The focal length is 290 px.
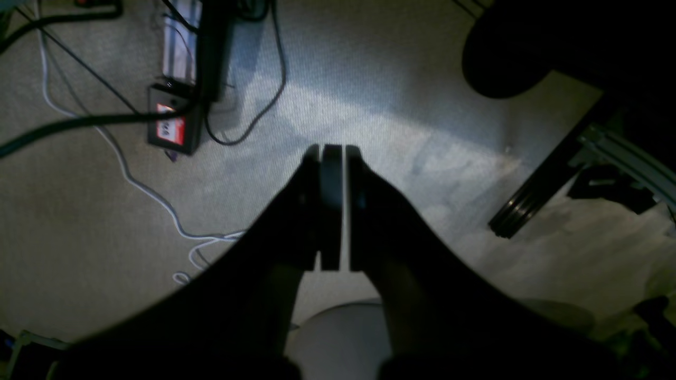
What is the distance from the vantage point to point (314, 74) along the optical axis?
62.3cm

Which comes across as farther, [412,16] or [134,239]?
[134,239]

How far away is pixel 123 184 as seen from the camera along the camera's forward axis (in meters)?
0.773

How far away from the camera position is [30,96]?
622 millimetres

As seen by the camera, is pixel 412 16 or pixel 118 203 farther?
pixel 118 203

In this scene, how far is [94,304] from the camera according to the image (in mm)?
1044

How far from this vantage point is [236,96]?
0.638 m

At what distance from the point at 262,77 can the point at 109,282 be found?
2.989 ft

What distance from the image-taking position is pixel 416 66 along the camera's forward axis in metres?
0.628

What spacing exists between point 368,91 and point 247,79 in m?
0.264

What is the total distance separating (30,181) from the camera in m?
0.743

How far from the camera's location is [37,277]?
0.944 meters

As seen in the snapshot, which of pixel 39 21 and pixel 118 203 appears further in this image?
pixel 118 203

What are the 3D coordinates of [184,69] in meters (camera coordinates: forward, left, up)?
(0.568, 0.305, 0.238)

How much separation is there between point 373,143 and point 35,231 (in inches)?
39.89

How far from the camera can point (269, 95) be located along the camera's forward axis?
642 mm

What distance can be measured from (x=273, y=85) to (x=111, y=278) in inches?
35.13

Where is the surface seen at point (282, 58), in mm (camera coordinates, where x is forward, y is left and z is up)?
(601, 117, 273)

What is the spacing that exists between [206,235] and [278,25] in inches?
24.33

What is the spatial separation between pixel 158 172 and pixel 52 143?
9.74 inches

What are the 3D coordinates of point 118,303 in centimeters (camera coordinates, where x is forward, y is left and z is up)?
(105.2, 80.9, -41.6)
